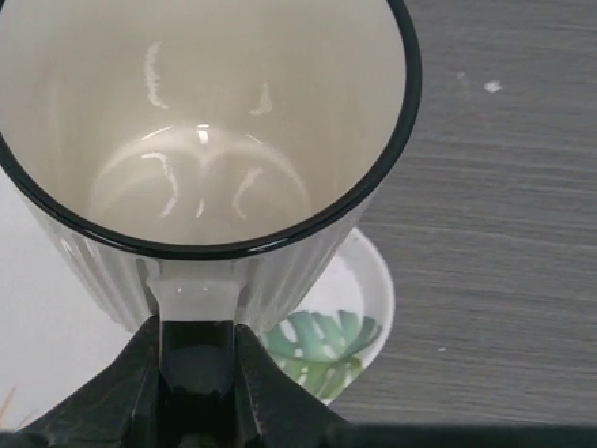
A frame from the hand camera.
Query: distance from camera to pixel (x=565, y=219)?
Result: 355 mm
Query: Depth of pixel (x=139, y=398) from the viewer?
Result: 90 mm
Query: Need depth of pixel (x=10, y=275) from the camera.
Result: 285 mm
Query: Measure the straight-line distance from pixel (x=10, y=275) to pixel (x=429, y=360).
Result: 222 mm
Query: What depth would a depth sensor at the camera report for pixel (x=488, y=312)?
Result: 329 mm
